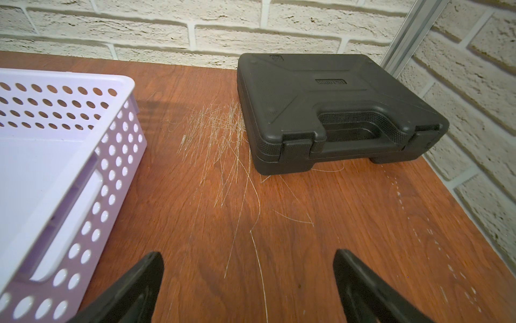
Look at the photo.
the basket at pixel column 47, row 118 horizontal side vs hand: Left.
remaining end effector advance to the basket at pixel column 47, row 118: 137 mm.
